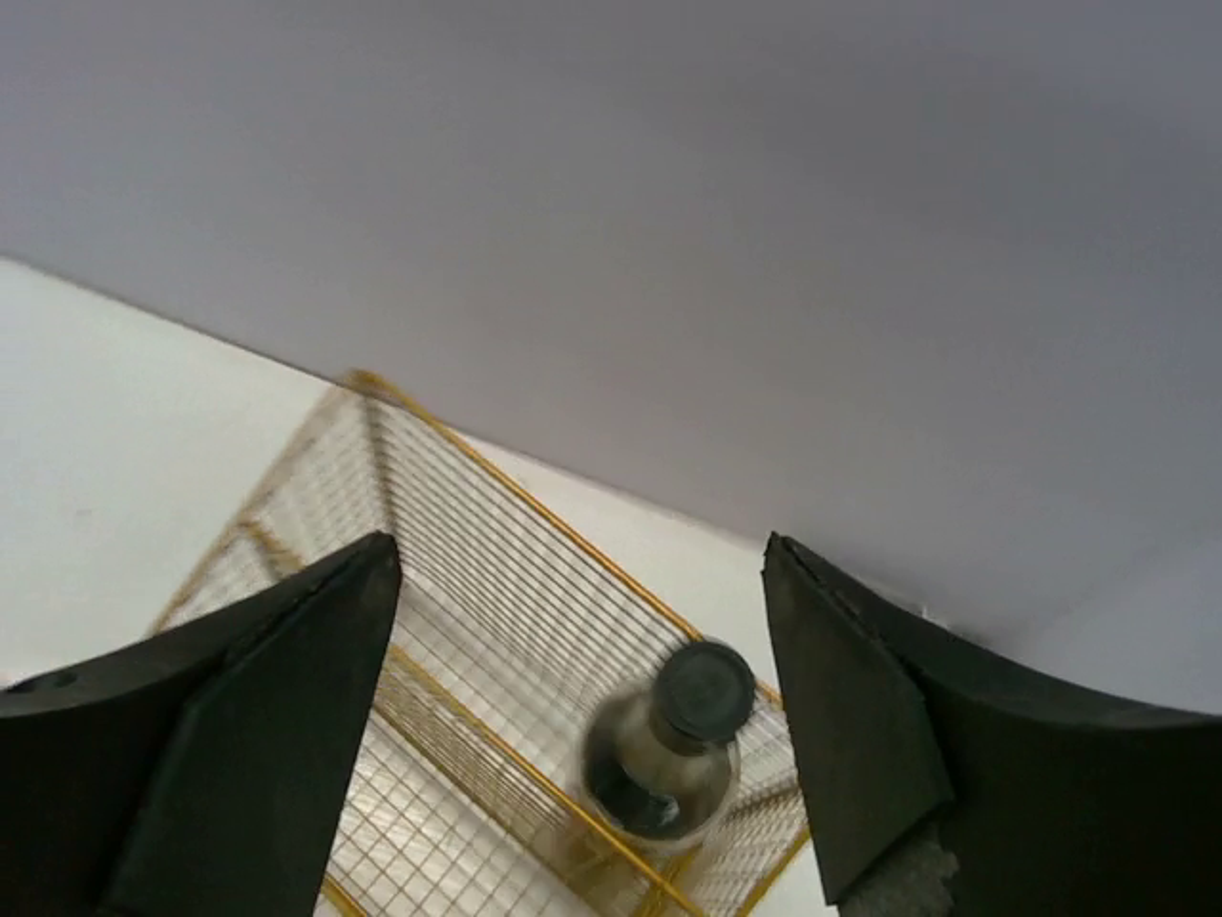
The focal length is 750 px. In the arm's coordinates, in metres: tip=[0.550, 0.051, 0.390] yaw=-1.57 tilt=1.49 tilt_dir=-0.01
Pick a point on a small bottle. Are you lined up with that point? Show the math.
Small bottle: pixel (631, 746)
Where the gripper would land if lowered vertically: (509, 838)
Error right in the picture ≈ 0.038 m
Error up in the picture ≈ 0.005 m
Picture right, in the arm's axes = (cos(yaw), sin(yaw)) = (cos(-1.57), sin(-1.57)) = (0.001, -1.000)
Picture up, in the arm's axes = (-sin(yaw), cos(yaw)) = (1.000, 0.001)
Move = error right × picture right + error up × picture up = 0.038 × (0.001, -1.000) + 0.005 × (1.000, 0.001) = (0.005, -0.038) m
Target = tip + move = (0.550, 0.051) + (0.005, -0.038) = (0.555, 0.013) m
Distance to move = √(0.005² + (-0.038)²) = 0.038 m
Lined up (within 0.02 m)? 0.038 ≥ 0.02, so no
